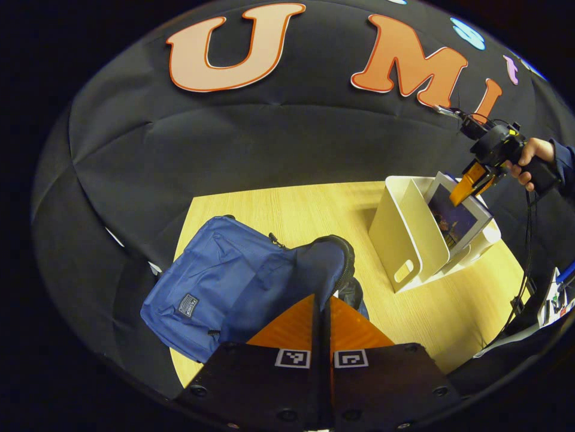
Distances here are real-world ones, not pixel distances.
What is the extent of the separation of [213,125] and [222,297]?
47.1 centimetres

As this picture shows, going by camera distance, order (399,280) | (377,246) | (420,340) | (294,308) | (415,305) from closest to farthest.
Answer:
(294,308), (420,340), (415,305), (399,280), (377,246)

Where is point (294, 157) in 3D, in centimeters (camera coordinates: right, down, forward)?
(1.7, -20.5, 56.7)

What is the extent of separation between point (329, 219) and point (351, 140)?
28.8cm

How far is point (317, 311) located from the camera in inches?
4.41

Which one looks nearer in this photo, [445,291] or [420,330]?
[420,330]

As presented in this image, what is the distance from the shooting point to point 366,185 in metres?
0.680

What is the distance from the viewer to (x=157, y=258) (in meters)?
0.664

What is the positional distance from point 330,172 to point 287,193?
0.168 meters

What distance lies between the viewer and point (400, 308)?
356 mm

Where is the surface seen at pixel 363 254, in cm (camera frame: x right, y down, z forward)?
(20.6, 11.9, 48.3)

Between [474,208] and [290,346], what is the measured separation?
1.347 ft

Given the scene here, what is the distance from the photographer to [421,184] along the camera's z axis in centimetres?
41.1

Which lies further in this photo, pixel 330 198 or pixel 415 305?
pixel 330 198

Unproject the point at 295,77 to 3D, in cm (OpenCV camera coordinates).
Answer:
(0.2, -37.3, 34.2)

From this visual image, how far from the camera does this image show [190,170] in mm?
546

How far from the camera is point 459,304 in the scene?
31.5 cm

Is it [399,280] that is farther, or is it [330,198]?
[330,198]

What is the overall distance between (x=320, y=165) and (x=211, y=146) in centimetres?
35.1

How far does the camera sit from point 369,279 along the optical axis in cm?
42.6

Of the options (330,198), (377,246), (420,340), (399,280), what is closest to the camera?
(420,340)

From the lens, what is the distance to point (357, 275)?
440 mm

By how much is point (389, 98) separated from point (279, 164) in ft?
1.333
